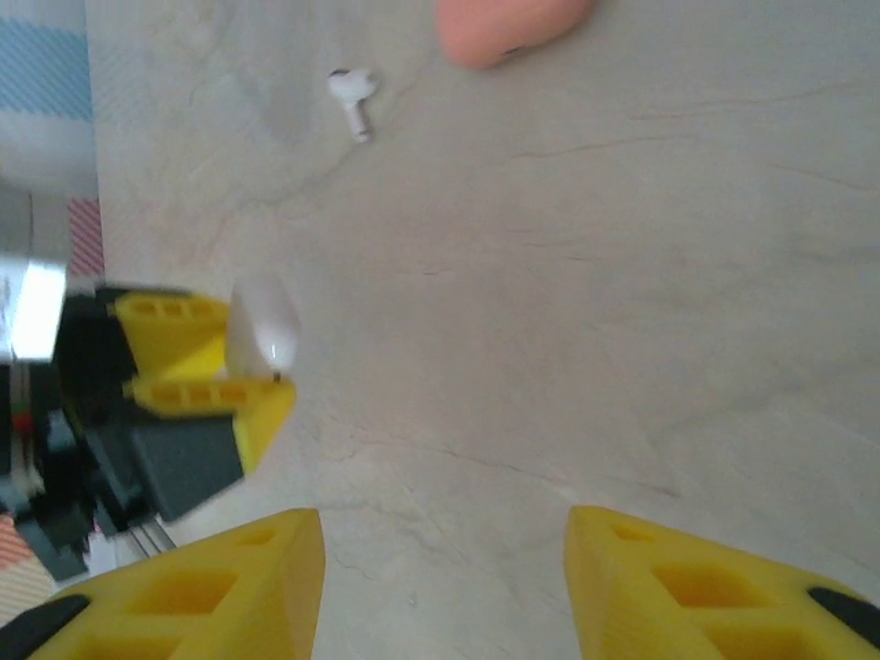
* **the salmon-pink charging case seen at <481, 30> forward separation from the gripper tips along the tool axis:** 138 mm
* **gripper aim correction toward the salmon-pink charging case:** 14 mm right, 84 mm up
* **gripper move to the white earbud seen at <355, 85> (L/R, U/D, F/B):** 38 mm left, 65 mm up, 197 mm forward
